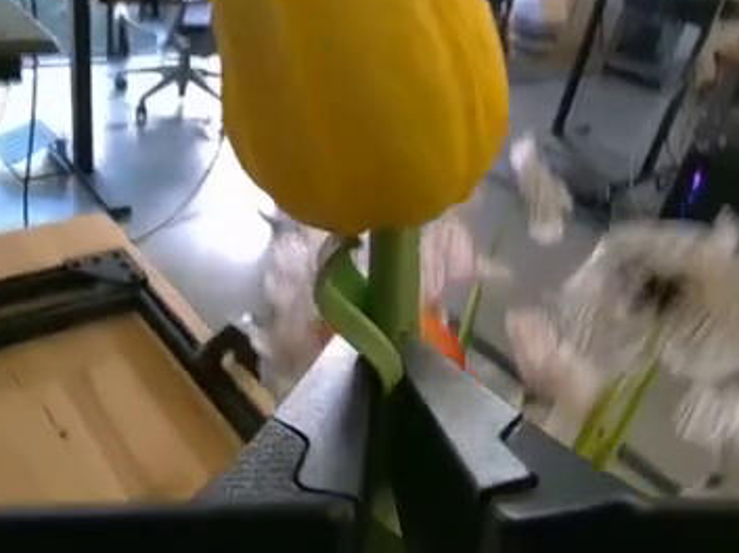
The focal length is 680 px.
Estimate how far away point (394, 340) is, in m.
0.098
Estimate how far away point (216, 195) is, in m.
2.706
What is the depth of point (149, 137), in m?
3.085
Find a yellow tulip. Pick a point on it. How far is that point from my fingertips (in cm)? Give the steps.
Where the fingertips would meet: pixel (387, 360), depth ≈ 10.9 cm
Yellow tulip: pixel (359, 47), depth ≈ 8.3 cm
Ahead = object depth - fingertip depth = 8.3 - 10.9 = -2.6 cm
Right of the fingertips ≈ -0.6 cm
Down from the fingertips ≈ -4.3 cm
Straight-line distance = √(ahead² + right² + down²) = √((-2.6)² + (-0.6)² + (-4.3)²) = 5.1 cm
